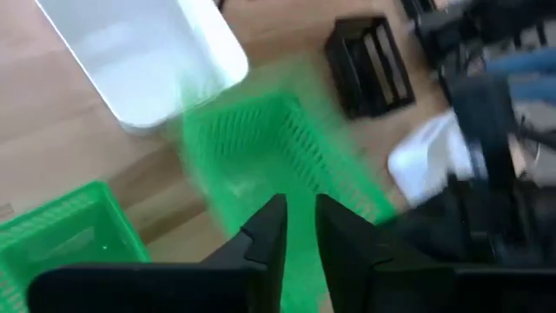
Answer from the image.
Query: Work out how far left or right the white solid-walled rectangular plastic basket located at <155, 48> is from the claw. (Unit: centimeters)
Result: 16.0 centimeters to the left
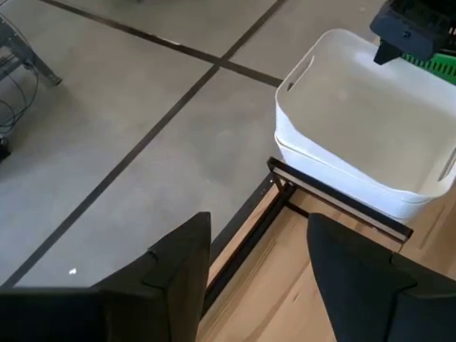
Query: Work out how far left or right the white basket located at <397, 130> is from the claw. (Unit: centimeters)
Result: 19.0 centimeters to the right
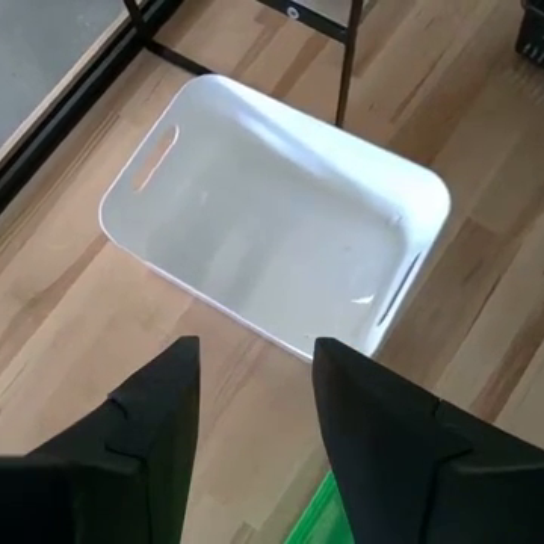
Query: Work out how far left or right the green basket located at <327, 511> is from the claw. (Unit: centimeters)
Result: 6.1 centimeters to the right
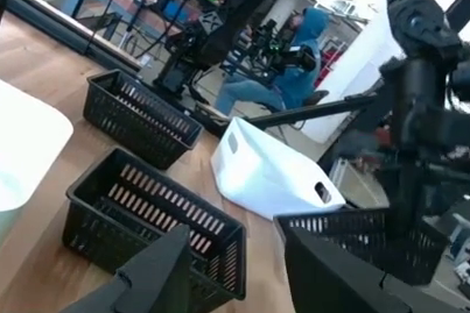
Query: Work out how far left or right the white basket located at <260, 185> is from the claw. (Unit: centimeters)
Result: 6.1 centimeters to the right
